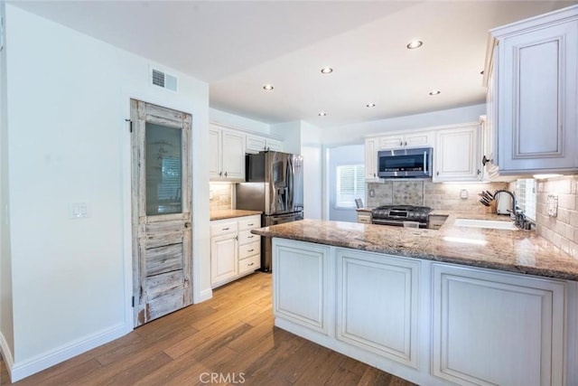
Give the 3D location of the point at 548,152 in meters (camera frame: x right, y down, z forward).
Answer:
(1.27, -0.20, 1.28)

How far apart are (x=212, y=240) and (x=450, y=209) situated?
3.66 metres

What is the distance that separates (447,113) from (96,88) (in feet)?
15.0

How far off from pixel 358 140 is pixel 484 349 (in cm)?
399

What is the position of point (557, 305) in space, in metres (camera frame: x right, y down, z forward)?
(1.34, 0.56, 1.30)

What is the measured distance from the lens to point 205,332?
2.36 meters

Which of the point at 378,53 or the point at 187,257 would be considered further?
the point at 187,257

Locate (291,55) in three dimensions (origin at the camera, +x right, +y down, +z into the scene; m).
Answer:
(0.02, -1.27, 2.42)

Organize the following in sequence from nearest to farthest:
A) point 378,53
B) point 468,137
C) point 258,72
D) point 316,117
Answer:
point 378,53, point 258,72, point 468,137, point 316,117

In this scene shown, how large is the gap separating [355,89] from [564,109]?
88.0 inches

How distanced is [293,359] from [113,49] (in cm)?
294

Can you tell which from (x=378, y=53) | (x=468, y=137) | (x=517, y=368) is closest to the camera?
(x=517, y=368)

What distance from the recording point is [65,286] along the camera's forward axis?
2.00 m

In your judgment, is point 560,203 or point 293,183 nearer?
point 560,203

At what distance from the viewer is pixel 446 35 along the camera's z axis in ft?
6.82

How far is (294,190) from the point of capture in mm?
4422

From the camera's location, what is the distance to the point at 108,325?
2.24m

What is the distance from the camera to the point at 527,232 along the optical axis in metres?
2.16

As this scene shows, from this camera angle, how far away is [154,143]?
8.40 feet

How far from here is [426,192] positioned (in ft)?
14.3

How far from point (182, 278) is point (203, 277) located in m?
0.26

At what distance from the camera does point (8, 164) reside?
5.86 ft

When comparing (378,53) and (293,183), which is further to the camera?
(293,183)
